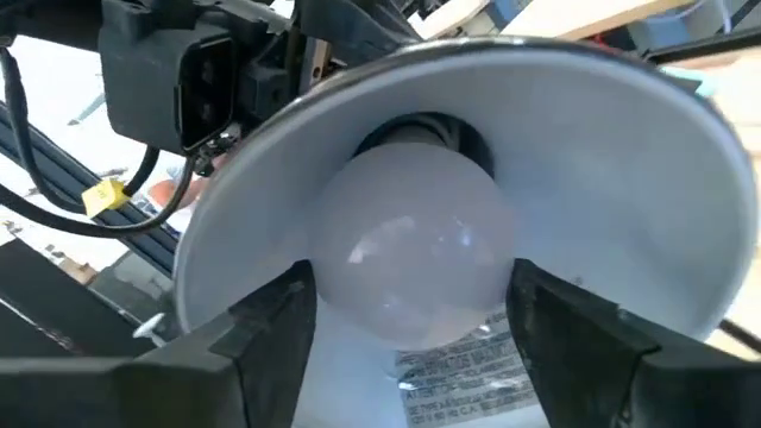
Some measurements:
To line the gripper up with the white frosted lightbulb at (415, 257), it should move 0.2 cm left and 1.2 cm up.
